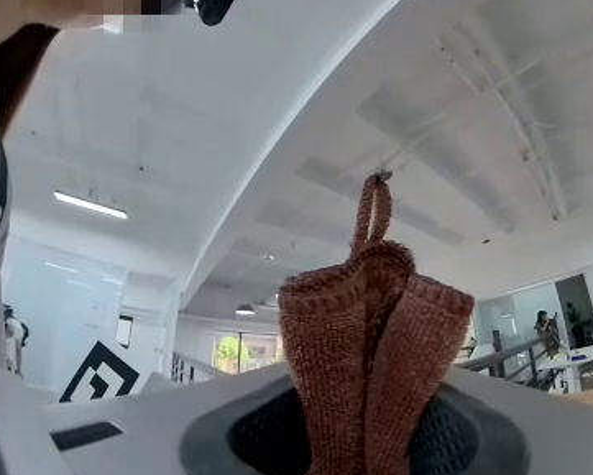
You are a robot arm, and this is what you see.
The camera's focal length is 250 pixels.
For the spot at pixel (x=485, y=83) and the cloth at pixel (x=368, y=378), whose distance to the camera is larger? the spot at pixel (x=485, y=83)
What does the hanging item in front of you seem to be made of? Soft woven or knitted fabric
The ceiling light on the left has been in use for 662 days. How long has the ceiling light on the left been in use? It has been in use for 662 days.
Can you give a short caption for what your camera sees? Brown cloth hanging in a bright office
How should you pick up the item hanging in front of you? Grip it gently by its loop
